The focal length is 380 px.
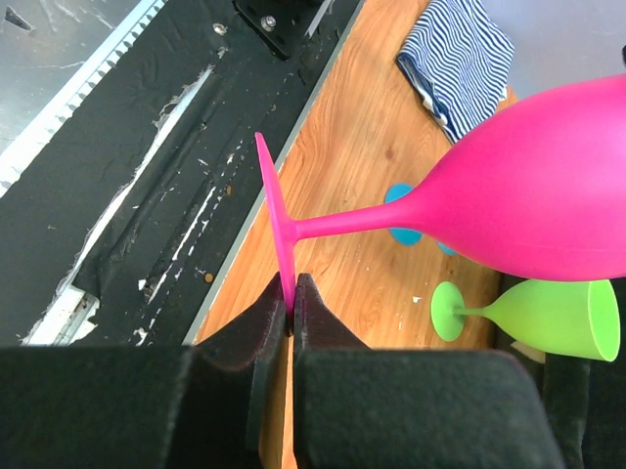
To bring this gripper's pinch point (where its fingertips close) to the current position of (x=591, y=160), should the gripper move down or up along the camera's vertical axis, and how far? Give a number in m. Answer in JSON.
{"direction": "up", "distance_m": 0.042}

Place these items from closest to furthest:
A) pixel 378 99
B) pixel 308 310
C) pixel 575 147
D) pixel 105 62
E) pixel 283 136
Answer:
pixel 308 310
pixel 575 147
pixel 105 62
pixel 283 136
pixel 378 99

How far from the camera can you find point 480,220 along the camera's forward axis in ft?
0.44

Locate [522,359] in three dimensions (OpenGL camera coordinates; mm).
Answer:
(253, -151, -448)

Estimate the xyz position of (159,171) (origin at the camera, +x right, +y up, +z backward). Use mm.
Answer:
(-111, 45, -279)

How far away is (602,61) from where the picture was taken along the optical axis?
2.110 feet

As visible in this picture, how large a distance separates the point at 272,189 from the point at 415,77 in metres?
0.44

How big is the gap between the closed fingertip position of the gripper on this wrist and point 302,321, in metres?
0.06

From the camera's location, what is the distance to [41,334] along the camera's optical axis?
22.3cm

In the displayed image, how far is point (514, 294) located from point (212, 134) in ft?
1.11

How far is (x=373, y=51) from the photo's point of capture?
0.46m

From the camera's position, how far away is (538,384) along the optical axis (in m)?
0.41

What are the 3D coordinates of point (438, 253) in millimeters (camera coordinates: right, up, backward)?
(164, -27, -486)

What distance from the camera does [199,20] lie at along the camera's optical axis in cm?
31.2

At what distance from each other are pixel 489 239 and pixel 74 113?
259mm

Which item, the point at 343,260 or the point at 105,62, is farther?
the point at 343,260

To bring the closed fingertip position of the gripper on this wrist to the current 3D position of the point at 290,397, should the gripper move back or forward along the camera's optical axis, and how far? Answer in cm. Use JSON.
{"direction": "back", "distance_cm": 10.1}

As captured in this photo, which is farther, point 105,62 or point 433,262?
point 433,262

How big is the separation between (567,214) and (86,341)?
263 millimetres

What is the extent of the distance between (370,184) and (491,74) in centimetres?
36.2

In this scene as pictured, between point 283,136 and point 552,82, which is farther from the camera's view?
point 552,82

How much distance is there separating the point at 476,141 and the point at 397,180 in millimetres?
318

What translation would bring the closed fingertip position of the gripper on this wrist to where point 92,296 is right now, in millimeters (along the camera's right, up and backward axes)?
(-133, -22, -93)

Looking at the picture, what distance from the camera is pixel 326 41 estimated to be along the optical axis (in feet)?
1.35

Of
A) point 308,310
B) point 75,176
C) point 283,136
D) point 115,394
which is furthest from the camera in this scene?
point 283,136

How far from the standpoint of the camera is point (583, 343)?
33.6cm

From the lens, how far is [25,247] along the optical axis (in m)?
0.22
